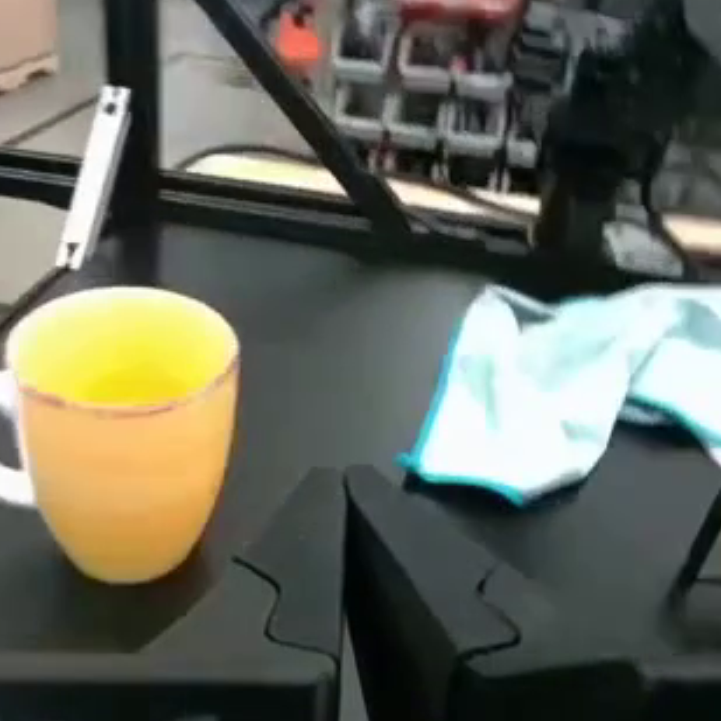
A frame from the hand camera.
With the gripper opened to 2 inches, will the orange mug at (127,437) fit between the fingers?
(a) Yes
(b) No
(b)
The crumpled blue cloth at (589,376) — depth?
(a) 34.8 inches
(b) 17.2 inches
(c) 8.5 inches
(b)
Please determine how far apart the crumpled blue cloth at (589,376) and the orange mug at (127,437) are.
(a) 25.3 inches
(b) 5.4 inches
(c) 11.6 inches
(c)
